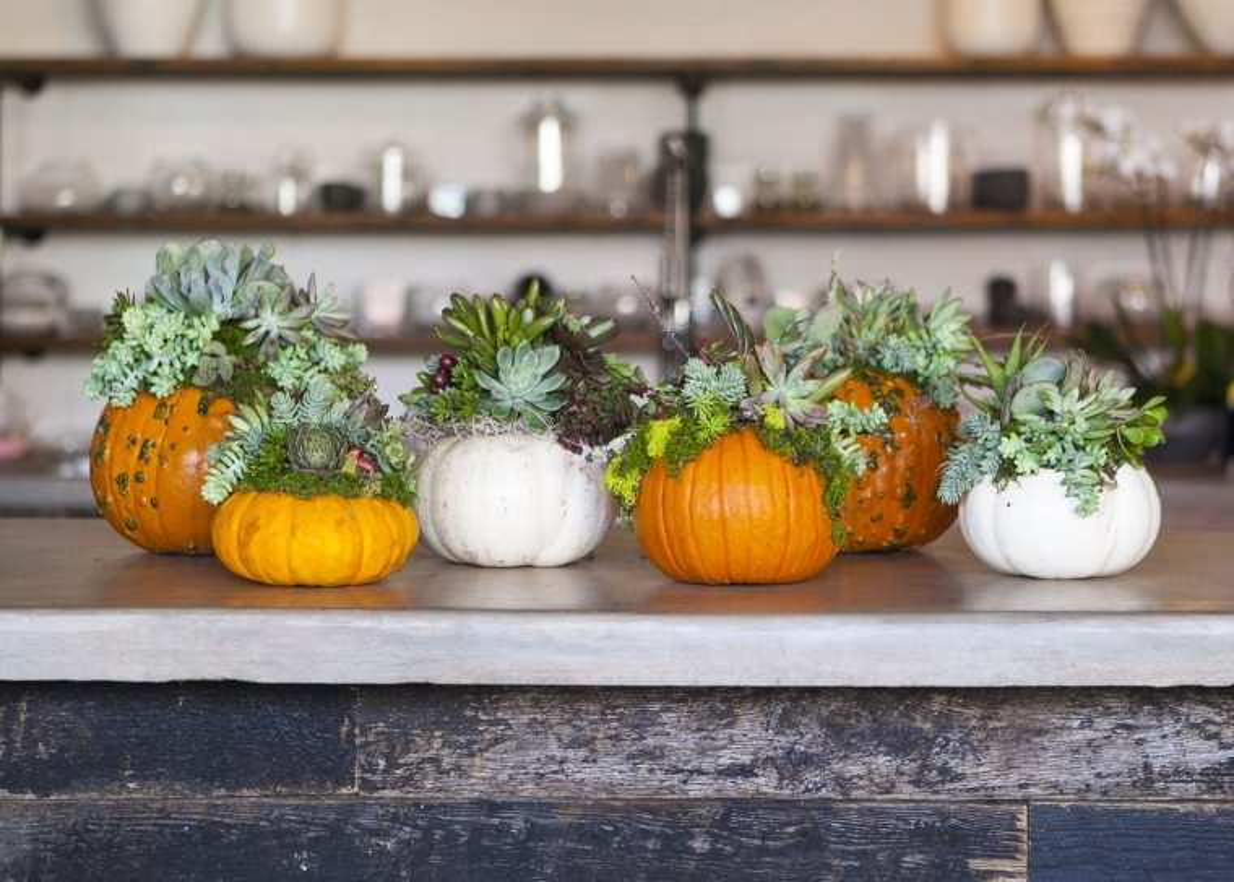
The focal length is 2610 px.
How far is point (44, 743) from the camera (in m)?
1.863
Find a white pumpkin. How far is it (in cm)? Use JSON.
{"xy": [1057, 528], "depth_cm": 195.1}
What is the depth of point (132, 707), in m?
1.858
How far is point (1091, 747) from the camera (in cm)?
185.7
